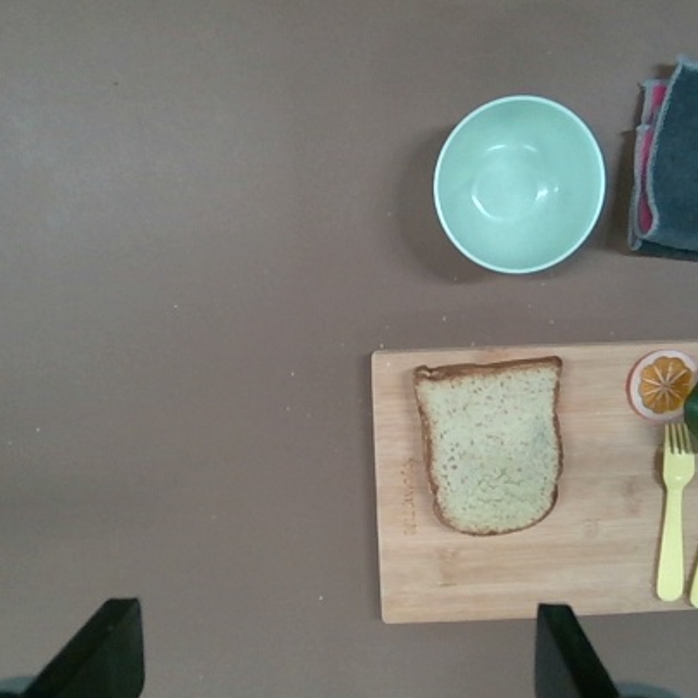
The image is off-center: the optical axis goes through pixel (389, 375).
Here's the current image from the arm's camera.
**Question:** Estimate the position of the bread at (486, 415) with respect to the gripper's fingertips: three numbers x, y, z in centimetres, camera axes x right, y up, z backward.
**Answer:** 8.9, 2.8, -37.4

